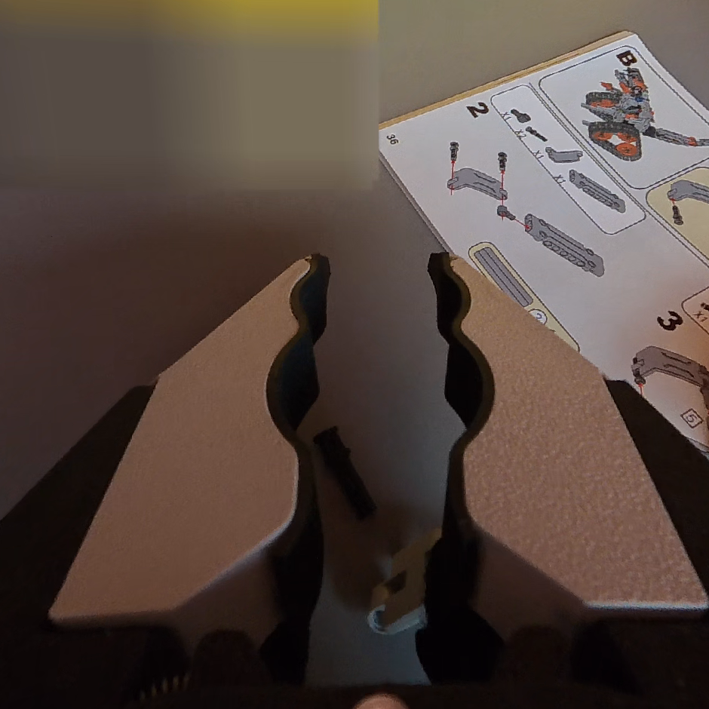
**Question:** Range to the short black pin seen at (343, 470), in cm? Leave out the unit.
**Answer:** 16.0

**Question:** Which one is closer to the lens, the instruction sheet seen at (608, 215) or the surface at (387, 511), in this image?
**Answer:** surface at (387, 511)

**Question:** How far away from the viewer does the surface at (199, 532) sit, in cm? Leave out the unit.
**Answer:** 7.4

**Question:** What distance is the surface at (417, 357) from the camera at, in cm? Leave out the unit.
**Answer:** 17.6

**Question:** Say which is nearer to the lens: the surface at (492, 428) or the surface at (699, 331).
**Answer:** surface at (492, 428)

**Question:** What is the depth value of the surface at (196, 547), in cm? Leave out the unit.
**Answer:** 7.3

